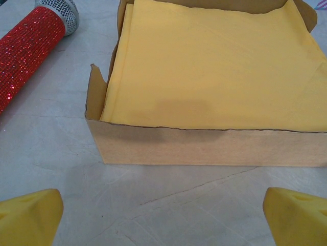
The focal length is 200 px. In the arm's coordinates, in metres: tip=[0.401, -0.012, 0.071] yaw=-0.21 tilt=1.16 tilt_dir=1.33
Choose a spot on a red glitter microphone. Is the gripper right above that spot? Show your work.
Red glitter microphone: at (30, 50)
Where the gripper would land: (157, 228)
Error right in the picture ≈ -0.128 m
Error up in the picture ≈ 0.152 m
Picture right, in the arm's axes = (cos(yaw), sin(yaw)) = (cos(-0.21), sin(-0.21)) = (0.978, -0.208)
Picture up, in the arm's axes = (-sin(yaw), cos(yaw)) = (0.208, 0.978)
Move = error right × picture right + error up × picture up = -0.128 × (0.978, -0.208) + 0.152 × (0.208, 0.978) = (-0.094, 0.175) m
Goal = tip + move = (0.401, -0.012) + (-0.094, 0.175) = (0.307, 0.163) m
Length of the move = √((-0.094)² + 0.175²) = 0.199 m
Lined up (within 0.02 m)? 0.199 ≥ 0.02, so no
